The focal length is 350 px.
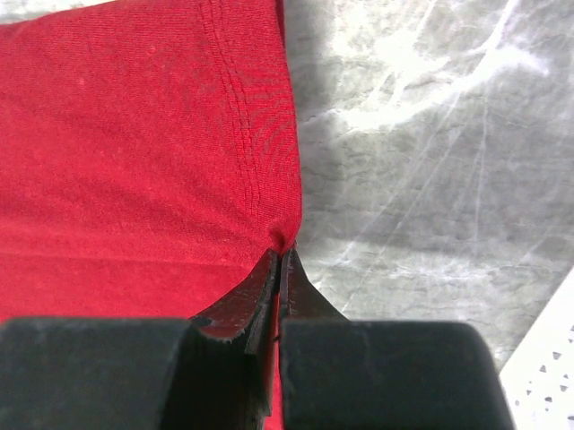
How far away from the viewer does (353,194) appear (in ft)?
0.49

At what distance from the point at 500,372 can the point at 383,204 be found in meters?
0.12

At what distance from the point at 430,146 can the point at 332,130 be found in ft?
0.13

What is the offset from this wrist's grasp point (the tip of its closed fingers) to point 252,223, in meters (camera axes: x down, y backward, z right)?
(-0.014, -0.004, -0.013)

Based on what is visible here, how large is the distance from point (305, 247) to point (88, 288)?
5.26 inches

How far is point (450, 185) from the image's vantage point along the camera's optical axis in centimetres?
14.1

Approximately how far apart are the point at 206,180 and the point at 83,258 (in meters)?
0.10

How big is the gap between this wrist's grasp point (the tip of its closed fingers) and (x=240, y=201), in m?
0.03

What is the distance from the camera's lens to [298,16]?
122 mm

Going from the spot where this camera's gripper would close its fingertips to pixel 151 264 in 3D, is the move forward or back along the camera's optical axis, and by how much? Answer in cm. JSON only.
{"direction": "forward", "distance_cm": 3.1}

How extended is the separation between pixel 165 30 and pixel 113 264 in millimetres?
123

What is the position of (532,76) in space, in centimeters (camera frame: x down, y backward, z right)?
(-4.6, -11.8, 8.0)

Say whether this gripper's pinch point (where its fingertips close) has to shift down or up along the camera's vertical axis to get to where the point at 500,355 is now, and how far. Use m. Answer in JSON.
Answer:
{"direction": "down", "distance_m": 0.054}

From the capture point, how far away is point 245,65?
12.6cm

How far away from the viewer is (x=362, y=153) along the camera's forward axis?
14.1 cm

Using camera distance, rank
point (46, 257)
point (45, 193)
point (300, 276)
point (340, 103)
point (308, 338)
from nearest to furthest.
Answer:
point (308, 338)
point (300, 276)
point (340, 103)
point (45, 193)
point (46, 257)

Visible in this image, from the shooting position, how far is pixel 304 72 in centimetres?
13.1

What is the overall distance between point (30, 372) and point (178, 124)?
123mm

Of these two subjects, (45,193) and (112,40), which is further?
(45,193)

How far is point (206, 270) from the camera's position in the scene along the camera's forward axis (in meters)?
0.18

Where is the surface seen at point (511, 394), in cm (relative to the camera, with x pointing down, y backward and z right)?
(9.7, -18.7, 11.6)

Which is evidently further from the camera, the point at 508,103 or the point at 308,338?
the point at 508,103

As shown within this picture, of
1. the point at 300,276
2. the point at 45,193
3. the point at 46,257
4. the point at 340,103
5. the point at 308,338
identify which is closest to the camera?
the point at 308,338

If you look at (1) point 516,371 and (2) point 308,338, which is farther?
(1) point 516,371

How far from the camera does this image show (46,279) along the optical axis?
207 millimetres

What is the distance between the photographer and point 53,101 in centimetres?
14.5

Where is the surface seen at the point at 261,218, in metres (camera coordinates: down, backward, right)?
(0.002, -0.150, -0.014)
